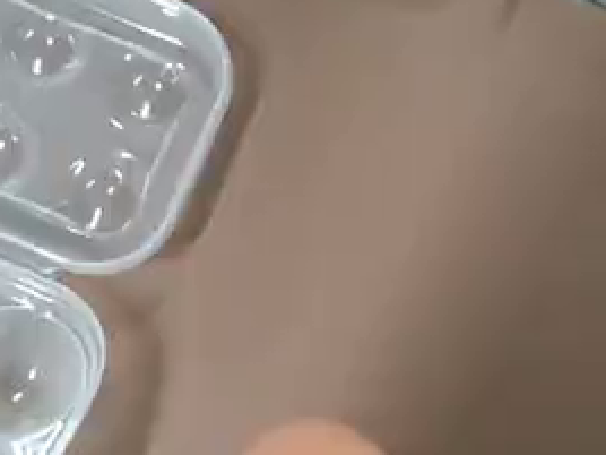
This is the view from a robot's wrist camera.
### Estimate depth: point (433, 444). [millimeters] A rough figure will do.
Roughly 336 mm.

### Estimate depth: point (161, 161). [millimeters] A rough figure will do.
Roughly 351 mm.

### Estimate depth: point (177, 109). [millimeters] A rough figure will do.
Roughly 355 mm.

